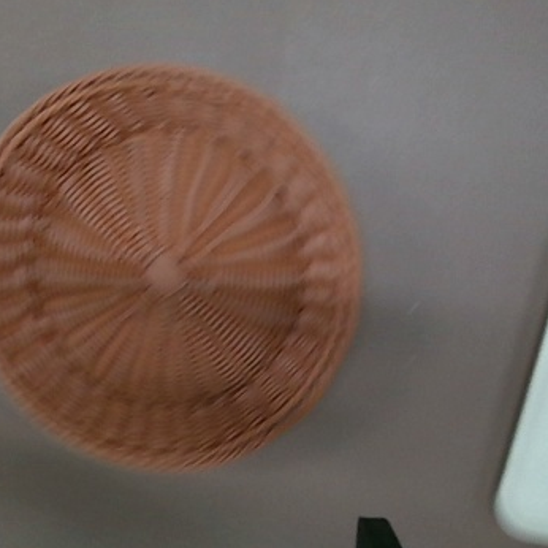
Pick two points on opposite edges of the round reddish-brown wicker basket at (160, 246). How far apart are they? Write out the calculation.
Physical span ≈ 29.2 cm
Edges: (47, 97), (273, 436)
Span in the image = √((273 - 47)² + (436 - 97)²) = 407 px
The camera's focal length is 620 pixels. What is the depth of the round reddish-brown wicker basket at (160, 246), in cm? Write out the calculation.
Distance = focal length · physical span / span in the image = 620 · 29.2 / 407 = 44.5 cm
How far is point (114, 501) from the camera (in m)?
0.553
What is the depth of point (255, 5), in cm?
44.7
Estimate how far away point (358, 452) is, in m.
0.516
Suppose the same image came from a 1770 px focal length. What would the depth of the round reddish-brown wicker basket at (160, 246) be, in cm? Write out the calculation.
Distance = focal length · physical span / span in the image = 1770 · 29.2 / 407 = 127.0 cm
